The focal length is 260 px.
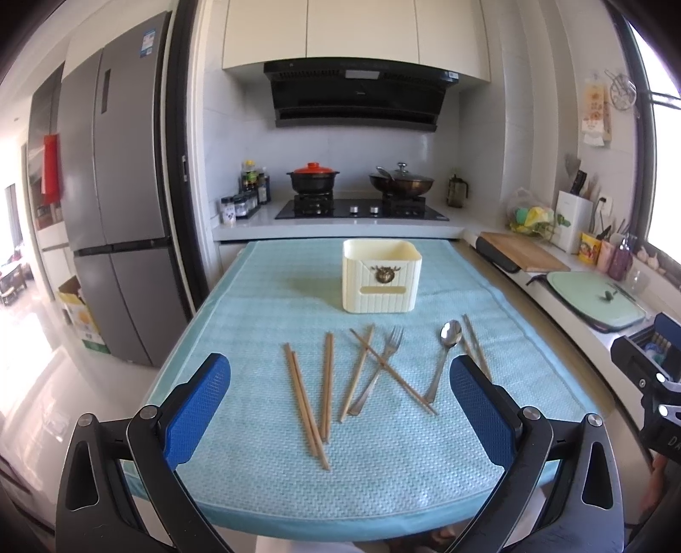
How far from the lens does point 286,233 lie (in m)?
0.96

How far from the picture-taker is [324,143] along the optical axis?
4.331ft

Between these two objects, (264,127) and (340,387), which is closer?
(340,387)

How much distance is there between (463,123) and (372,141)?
560mm

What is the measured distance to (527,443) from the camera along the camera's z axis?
49 millimetres

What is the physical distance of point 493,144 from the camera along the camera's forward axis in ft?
3.15

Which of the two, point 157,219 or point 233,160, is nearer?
point 157,219

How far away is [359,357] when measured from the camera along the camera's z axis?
44.2 cm

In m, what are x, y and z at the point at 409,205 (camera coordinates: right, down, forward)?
(0.329, -0.352, 1.153)

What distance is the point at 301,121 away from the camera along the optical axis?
1.18 meters

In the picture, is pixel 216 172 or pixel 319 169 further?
pixel 319 169

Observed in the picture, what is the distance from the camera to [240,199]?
1.03m

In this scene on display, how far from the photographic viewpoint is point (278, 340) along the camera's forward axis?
1.570ft

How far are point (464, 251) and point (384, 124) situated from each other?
813mm

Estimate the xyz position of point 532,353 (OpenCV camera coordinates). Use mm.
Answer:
(391, 146, 411)

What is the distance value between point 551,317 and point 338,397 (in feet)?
1.92

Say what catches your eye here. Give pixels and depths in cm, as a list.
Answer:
- cream ribbed plastic utensil holder [382, 276]: 51.4 cm
- silver metal fork [379, 374]: 40.1 cm
- light blue woven mat [256, 297]: 61.4 cm
- silver metal spoon [450, 334]: 46.4 cm

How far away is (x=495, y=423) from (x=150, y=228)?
3.862ft
